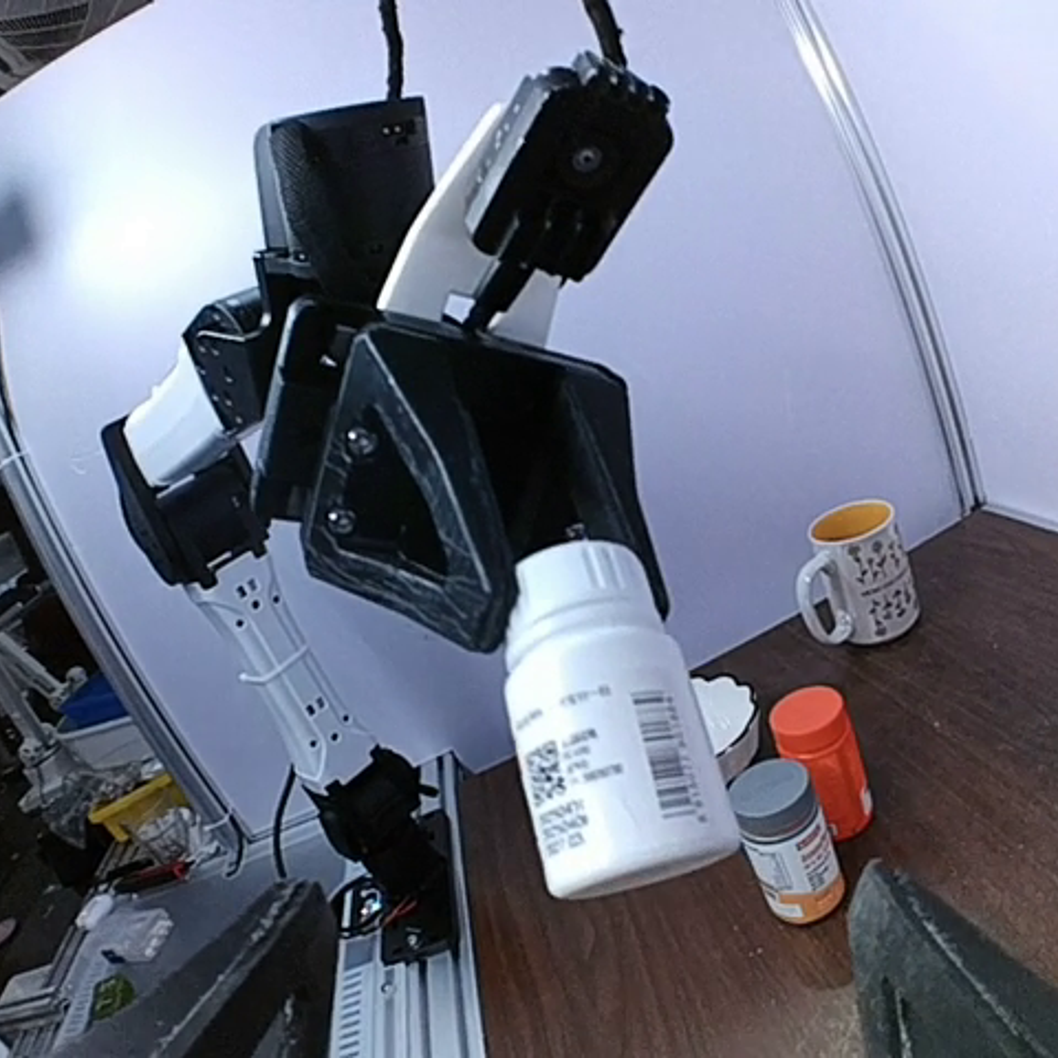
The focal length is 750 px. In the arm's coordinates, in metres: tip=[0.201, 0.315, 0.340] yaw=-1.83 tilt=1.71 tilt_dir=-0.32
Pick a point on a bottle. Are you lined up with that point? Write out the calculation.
Bottle: pixel (624, 787)
Spot straight below the gripper: below the image
Error right in the image ~ 0.009 m
Error up in the image ~ 0.017 m
Image right, in the arm's axes = (cos(yaw), sin(yaw)) = (cos(-1.83), sin(-1.83)) = (-0.256, -0.967)
Image up, in the arm's axes = (-sin(yaw), cos(yaw)) = (0.967, -0.256)
Move = error right * image right + error up * image up = 0.009 * (-0.256, -0.967) + 0.017 * (0.967, -0.256) = (0.014, -0.013) m
New position = tip + move = (0.201, 0.315) + (0.014, -0.013) = (0.215, 0.302) m
Length of the move = sqrt(0.014**2 + (-0.013)**2) = 0.019 m
Lined up (within 0.02 m)? 0.019 < 0.02, so yes
